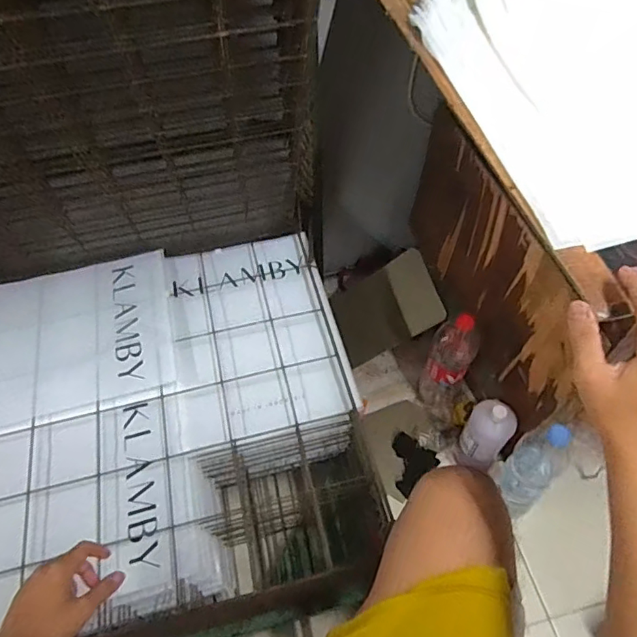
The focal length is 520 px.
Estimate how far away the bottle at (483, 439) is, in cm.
102.8
